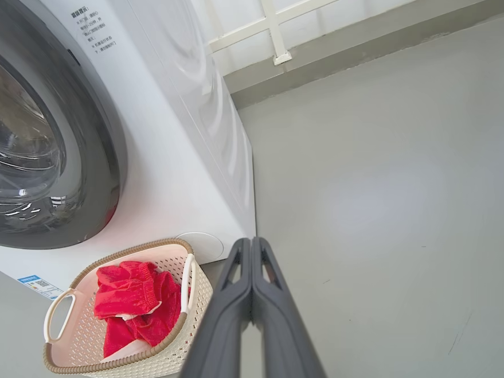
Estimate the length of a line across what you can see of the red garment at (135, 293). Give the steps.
Real size: about 14.7 cm
Opposite edges: (129, 261), (146, 341)
Apparent size = sqrt((146 - 129)^2 + (341 - 261)^2) = 82 px
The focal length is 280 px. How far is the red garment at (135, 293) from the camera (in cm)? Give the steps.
Depth = focal length * real size / apparent size = 280 * 14.7 / 82 = 50.2 cm
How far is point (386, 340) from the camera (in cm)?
40.1
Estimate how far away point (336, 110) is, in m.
0.881
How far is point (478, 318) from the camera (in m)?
0.376
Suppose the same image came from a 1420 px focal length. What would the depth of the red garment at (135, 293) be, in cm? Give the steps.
Depth = focal length * real size / apparent size = 1420 * 14.7 / 82 = 254.6 cm
